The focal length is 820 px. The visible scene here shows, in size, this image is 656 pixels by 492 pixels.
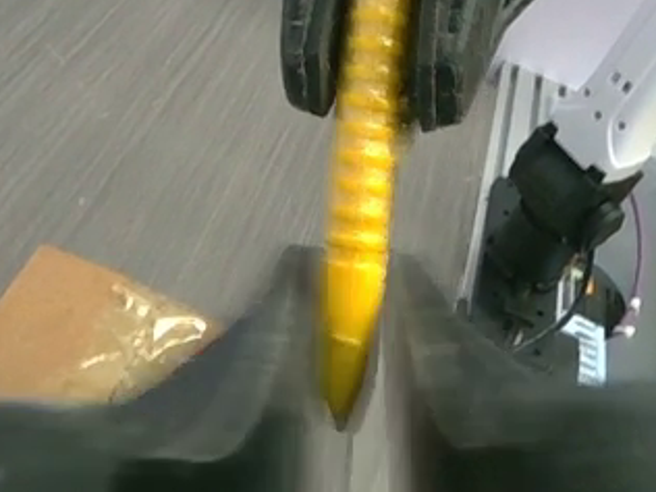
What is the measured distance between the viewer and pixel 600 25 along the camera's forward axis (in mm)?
849

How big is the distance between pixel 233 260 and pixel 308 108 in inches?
19.51

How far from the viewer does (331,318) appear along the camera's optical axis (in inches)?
4.62

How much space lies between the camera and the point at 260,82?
750mm

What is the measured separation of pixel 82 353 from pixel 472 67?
0.205ft

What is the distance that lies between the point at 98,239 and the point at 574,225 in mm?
341

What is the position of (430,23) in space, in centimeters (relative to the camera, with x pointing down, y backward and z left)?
(-2.9, -10.4, -1.4)

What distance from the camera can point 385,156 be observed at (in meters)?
0.115

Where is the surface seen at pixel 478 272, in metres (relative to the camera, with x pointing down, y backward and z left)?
(0.021, -0.668, -0.124)

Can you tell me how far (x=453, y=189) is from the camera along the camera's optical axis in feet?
2.413

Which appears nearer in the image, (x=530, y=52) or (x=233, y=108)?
(x=233, y=108)

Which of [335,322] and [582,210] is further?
[582,210]

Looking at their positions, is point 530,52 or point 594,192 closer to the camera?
point 594,192

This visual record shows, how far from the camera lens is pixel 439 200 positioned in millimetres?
721

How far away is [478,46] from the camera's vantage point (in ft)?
0.369

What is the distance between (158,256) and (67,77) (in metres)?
0.196

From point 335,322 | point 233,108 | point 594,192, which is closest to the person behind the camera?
point 335,322

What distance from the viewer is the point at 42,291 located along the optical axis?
43.2cm

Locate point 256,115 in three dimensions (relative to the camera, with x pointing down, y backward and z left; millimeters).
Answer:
(-116, -718, 63)

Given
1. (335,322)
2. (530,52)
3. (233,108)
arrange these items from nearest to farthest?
(335,322)
(233,108)
(530,52)

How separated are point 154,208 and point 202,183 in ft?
0.160

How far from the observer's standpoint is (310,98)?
0.115 metres
